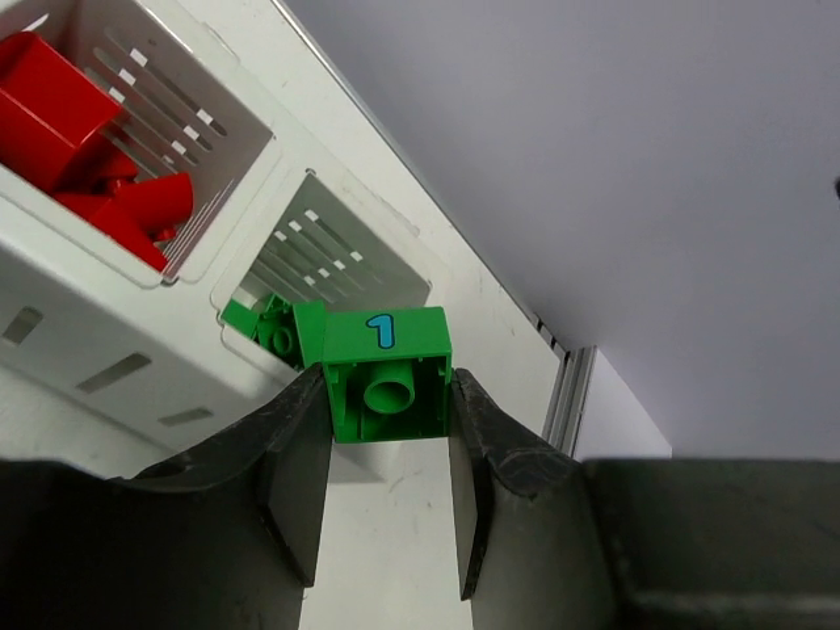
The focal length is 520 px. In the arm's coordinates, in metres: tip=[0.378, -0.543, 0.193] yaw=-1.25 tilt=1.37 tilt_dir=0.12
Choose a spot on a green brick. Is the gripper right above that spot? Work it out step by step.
Green brick: at (386, 357)
Spot straight below the gripper: (391, 377)
Offset right in the image ≈ -0.014 m
Offset up in the image ≈ 0.000 m
Image right, in the arm's axes = (cos(yaw), sin(yaw)) = (cos(-1.25), sin(-1.25)) = (0.315, -0.949)
Image up, in the arm's axes = (-sin(yaw), cos(yaw)) = (0.949, 0.315)
Move = offset right × image right + offset up × image up = -0.014 × (0.315, -0.949) + 0.000 × (0.949, 0.315) = (-0.004, 0.013) m
Target = tip + move = (0.378, -0.543) + (-0.004, 0.013) = (0.374, -0.530) m
Length of the move = √((-0.004)² + 0.013²) = 0.014 m
Lined up (within 0.02 m)? 0.014 < 0.02, so yes
